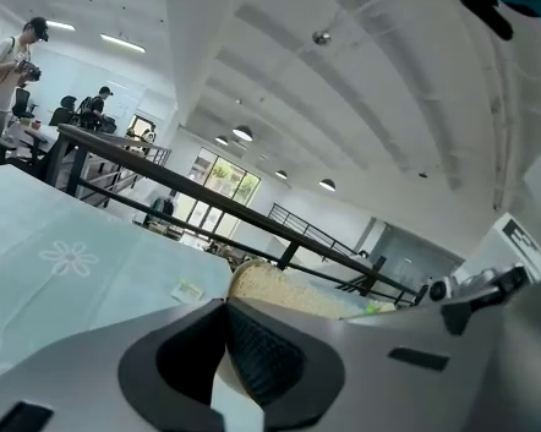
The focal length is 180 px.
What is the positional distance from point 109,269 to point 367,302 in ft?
6.143

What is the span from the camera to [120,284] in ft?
1.180

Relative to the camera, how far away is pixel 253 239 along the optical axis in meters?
7.551

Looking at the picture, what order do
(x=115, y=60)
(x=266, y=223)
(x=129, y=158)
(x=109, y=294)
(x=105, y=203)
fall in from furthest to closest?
1. (x=115, y=60)
2. (x=105, y=203)
3. (x=266, y=223)
4. (x=129, y=158)
5. (x=109, y=294)

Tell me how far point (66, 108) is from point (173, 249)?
249.2 cm

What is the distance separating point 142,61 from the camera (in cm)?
297.2

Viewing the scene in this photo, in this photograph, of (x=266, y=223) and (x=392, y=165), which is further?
(x=392, y=165)

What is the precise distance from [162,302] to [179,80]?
11.055 feet

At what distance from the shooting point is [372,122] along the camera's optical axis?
3755 mm

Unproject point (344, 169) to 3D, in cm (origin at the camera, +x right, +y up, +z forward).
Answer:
(259.8, 157.4, 634.8)

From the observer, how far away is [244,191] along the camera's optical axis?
274.77 inches

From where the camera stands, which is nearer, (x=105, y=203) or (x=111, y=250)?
(x=111, y=250)

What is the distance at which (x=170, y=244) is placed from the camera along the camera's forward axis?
70.6 cm

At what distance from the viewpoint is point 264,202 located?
23.966ft

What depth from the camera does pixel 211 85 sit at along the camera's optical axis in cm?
445.9

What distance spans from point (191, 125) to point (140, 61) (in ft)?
9.292

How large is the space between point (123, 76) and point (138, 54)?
69.9cm

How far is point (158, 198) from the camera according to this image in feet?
20.114

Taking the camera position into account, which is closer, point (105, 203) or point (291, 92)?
point (105, 203)

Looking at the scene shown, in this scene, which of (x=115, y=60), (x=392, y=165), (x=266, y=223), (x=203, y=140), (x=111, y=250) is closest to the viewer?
(x=111, y=250)

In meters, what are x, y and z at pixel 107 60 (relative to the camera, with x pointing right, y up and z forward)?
(-3.764, 3.965, 2.513)

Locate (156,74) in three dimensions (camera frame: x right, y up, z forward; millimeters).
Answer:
(-2653, 3622, 3291)

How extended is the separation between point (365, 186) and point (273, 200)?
10.936 feet
